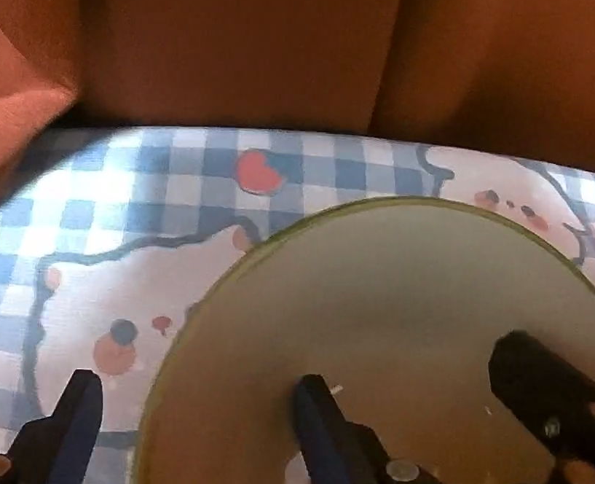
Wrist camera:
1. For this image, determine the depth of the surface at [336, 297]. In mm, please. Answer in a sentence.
The distance from the camera to the surface at [336, 297] is 110 mm.
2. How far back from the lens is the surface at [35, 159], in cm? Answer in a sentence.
The surface at [35, 159] sits 18.6 cm from the camera.
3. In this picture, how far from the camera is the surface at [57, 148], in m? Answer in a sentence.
The estimated depth of the surface at [57, 148] from the camera is 0.192 m.
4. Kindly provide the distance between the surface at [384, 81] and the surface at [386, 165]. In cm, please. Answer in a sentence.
The direct distance between the surface at [384, 81] and the surface at [386, 165] works out to 4.1 cm.
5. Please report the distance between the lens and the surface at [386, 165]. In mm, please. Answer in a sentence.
Seen from the camera, the surface at [386, 165] lies at a depth of 216 mm.
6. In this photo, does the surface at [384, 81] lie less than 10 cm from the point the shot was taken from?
no
